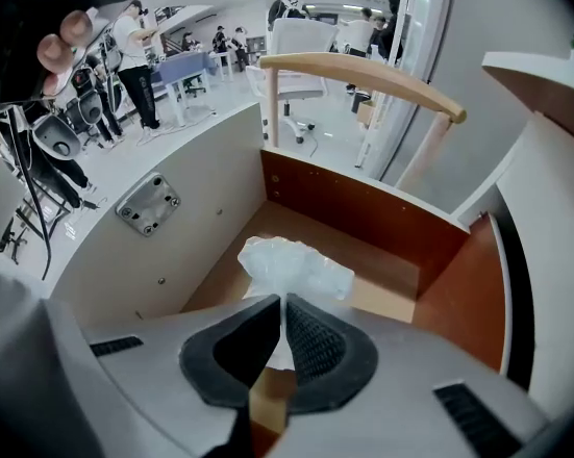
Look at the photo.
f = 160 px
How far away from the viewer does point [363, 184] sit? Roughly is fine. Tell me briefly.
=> From the lens, point [363, 184] is about 15cm away.
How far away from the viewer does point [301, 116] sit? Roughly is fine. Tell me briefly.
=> From the lens, point [301, 116] is about 148cm away.
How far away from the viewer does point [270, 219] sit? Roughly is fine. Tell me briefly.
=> From the lens, point [270, 219] is about 25cm away.
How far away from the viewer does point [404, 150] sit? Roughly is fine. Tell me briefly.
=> From the lens, point [404, 150] is about 41cm away.
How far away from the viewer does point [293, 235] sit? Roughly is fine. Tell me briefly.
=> From the lens, point [293, 235] is about 23cm away.
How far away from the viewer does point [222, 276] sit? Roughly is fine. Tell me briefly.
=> From the lens, point [222, 276] is about 20cm away.
